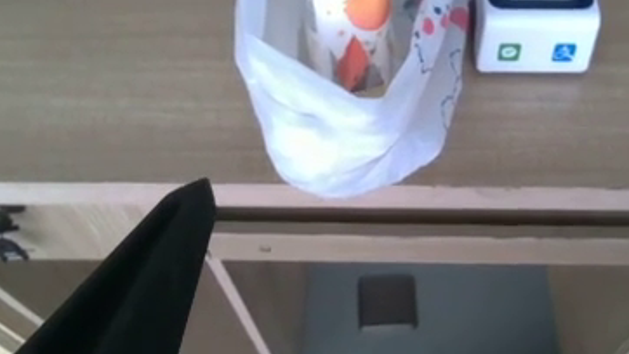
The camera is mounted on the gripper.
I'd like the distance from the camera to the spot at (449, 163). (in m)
That's 0.429 m.
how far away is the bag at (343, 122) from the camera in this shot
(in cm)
Estimated at 34.1 cm.
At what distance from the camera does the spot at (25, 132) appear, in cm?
About 48.9 cm from the camera.
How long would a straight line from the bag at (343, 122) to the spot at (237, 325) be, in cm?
I'd say 72.0 cm.
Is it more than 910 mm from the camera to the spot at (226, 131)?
Nope.
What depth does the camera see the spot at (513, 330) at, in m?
Approximately 1.059 m.
